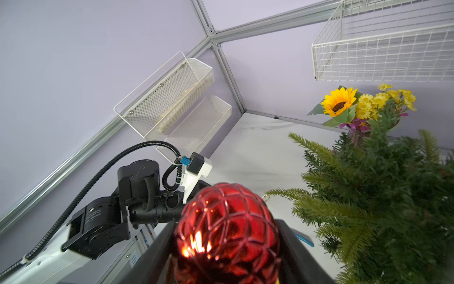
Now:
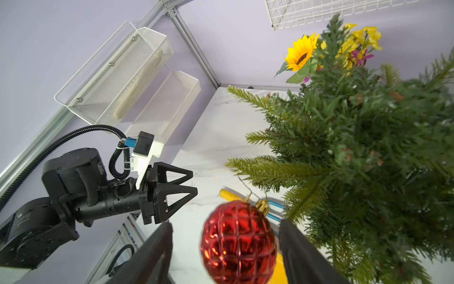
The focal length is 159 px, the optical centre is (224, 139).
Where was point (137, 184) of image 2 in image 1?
[184, 198]
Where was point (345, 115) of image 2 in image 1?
[398, 177]
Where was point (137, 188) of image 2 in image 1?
[184, 202]
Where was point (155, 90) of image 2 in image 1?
[191, 110]
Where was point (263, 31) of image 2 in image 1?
[297, 72]
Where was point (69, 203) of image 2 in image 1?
[130, 206]
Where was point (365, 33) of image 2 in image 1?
[401, 94]
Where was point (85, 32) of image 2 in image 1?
[146, 57]
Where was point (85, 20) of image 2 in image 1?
[148, 48]
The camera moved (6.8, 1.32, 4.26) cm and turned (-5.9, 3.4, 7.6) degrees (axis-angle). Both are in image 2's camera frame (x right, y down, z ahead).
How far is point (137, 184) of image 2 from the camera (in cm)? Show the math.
In image 1: (184, 198)
Lens distortion: small
Without the rotation = (184, 198) rotated by (5.9, -3.4, -7.6) degrees = (182, 186)
Parallax in x = 182 - 137 = 45 px
Pixels from centre = 182 - 224 = -42 px
Depth = (focal length · move right - pixels from centre · move ahead) / parallax = (159 · 6.8 - (-42) · 4.26) / 45 = (1081.2 - (-178.92)) / 45 = 1260.12 / 45 = 28.0 cm
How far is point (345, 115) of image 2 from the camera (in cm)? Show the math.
In image 1: (398, 177)
Lens distortion: small
Without the rotation = (398, 177) rotated by (5.9, -3.4, -7.6) degrees = (379, 137)
Parallax in x = 379 - 345 = 34 px
Pixels from centre = 379 - 224 = 155 px
Depth = (focal length · move right - pixels from centre · move ahead) / parallax = (159 · 6.8 - 155 · 4.26) / 34 = (1081.2 - 660.3) / 34 = 420.9 / 34 = 12.4 cm
